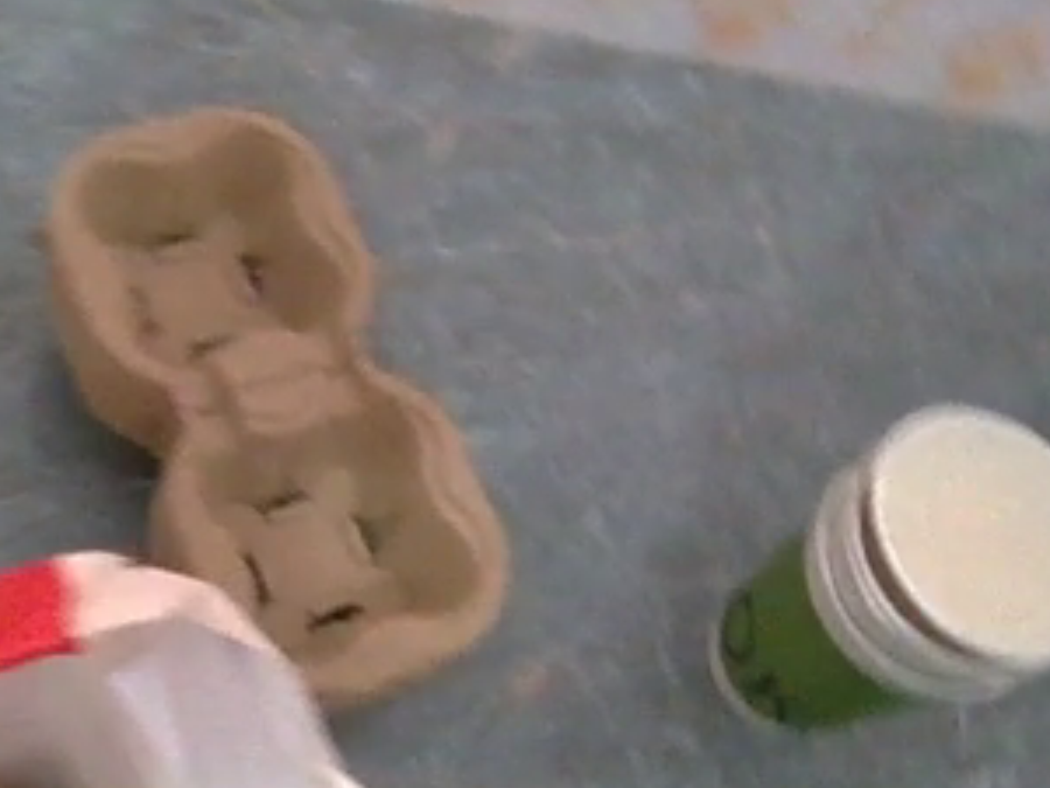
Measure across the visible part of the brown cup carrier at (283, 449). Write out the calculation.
Physical span ≈ 21.6 cm
Edge pixels: (129, 127), (395, 683)
Span in the image = sqrt((395 - 129)^2 + (683 - 127)^2) = 616 px
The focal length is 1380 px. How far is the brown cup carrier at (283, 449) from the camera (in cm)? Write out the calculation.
Depth = focal length * physical span / span in the image = 1380 * 21.6 / 616 = 48.4 cm
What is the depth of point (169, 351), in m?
0.500
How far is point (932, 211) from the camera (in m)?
0.706
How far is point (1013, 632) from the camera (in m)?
0.431
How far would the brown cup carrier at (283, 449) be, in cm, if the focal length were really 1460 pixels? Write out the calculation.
Depth = focal length * physical span / span in the image = 1460 * 21.6 / 616 = 51.2 cm
